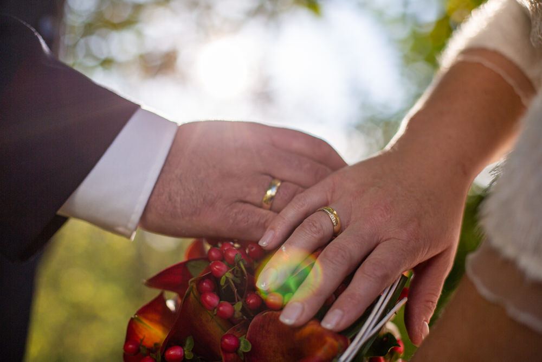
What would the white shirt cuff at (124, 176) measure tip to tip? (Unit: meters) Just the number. 0.103
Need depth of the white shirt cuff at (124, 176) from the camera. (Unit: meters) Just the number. 0.334
